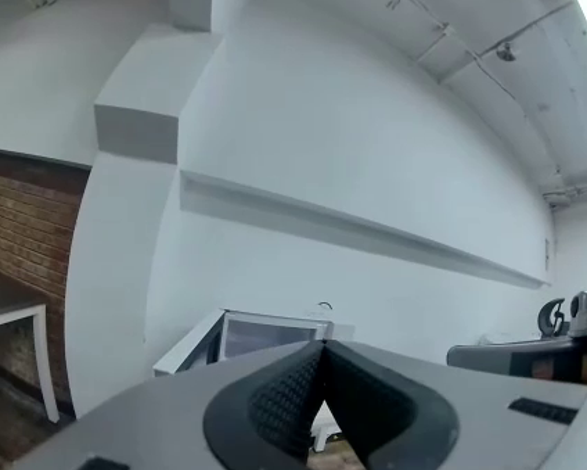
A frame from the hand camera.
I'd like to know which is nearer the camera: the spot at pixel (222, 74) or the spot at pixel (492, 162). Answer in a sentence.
Out of the spot at pixel (222, 74) and the spot at pixel (492, 162), closest to the camera is the spot at pixel (222, 74).

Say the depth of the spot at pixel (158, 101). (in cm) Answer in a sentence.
The distance from the camera to the spot at pixel (158, 101) is 67.7 cm.

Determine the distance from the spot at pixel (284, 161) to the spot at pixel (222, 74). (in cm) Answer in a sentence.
A string stretched from the spot at pixel (284, 161) to the spot at pixel (222, 74) would measure 59.5 cm.

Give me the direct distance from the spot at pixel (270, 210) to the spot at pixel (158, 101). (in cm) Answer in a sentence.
A string stretched from the spot at pixel (270, 210) to the spot at pixel (158, 101) would measure 69.7 cm.

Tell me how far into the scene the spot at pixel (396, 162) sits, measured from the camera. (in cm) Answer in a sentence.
The camera sees the spot at pixel (396, 162) at a depth of 115.8 cm.

